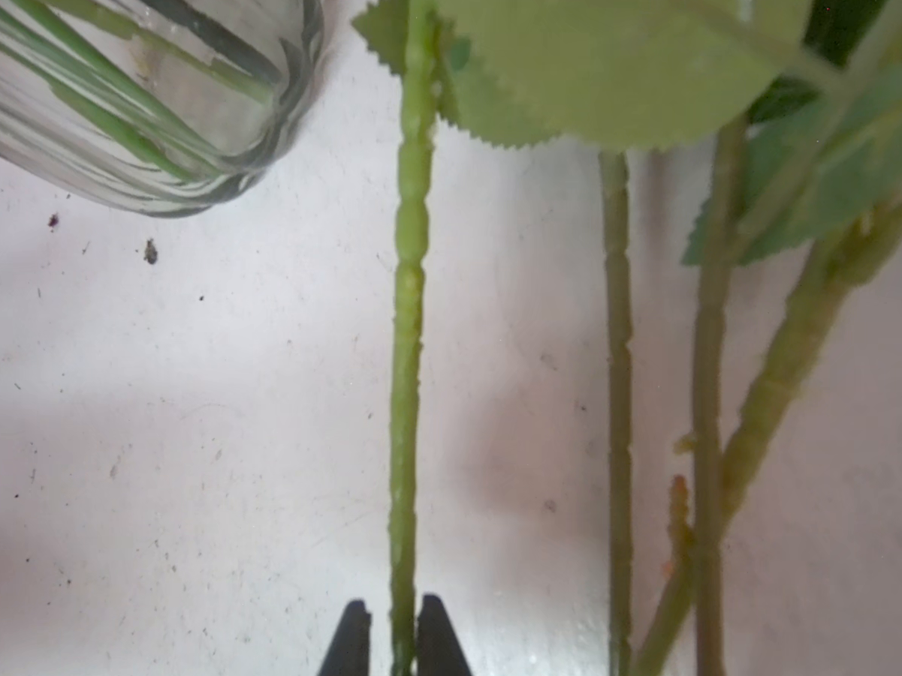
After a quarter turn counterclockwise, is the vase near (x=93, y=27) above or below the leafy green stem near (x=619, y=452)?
below
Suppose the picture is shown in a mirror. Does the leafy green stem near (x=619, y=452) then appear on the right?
no
